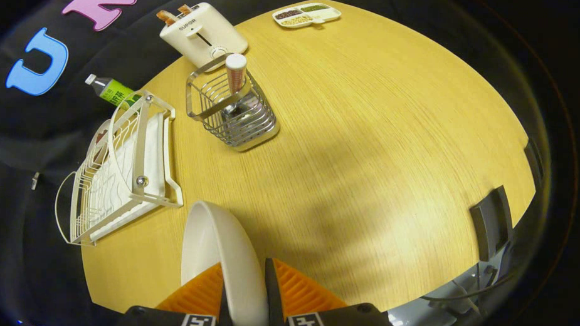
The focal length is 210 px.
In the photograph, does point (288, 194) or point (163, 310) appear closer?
point (163, 310)

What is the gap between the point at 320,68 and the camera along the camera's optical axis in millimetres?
293

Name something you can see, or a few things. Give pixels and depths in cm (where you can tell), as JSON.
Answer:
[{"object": "spoon", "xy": [236, 73], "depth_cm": 14.1}, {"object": "wire basket", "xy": [231, 114]}, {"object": "white dish rack", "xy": [125, 173]}, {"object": "white plate", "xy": [242, 265]}]

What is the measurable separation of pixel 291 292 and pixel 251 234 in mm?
135

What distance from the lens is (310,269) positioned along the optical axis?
176mm

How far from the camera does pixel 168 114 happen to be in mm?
375

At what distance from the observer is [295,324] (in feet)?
0.181

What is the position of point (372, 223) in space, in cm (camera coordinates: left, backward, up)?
(-8.2, -17.9, -6.3)

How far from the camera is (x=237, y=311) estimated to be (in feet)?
0.217

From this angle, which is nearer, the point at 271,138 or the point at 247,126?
the point at 247,126

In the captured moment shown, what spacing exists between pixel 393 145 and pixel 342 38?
0.901 feet

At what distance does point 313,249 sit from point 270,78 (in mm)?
296

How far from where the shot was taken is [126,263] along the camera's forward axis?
0.862 feet

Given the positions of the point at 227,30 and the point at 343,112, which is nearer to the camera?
the point at 343,112

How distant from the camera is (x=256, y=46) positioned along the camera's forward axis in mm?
387

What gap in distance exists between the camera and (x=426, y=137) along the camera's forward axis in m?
0.193

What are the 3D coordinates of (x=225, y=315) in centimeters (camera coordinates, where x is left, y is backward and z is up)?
(2.5, -6.3, -7.7)
